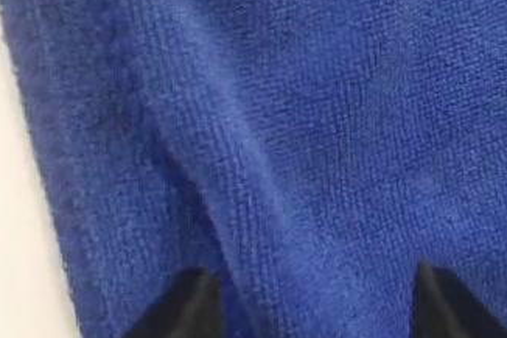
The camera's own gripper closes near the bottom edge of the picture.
[request] As seen by the hand camera, should the hand move up or down to line up on the blue towel seen at (433, 14)? Reply in plain English.
[reply] In the camera picture, the vertical way to aim at the blue towel seen at (433, 14) is up.
[request] The blue towel seen at (433, 14) left of the gripper?
[reply] no
[request] From the camera, how far is the blue towel seen at (433, 14)? Reply in plain English.
[reply] The distance from the camera to the blue towel seen at (433, 14) is 0.147 meters.
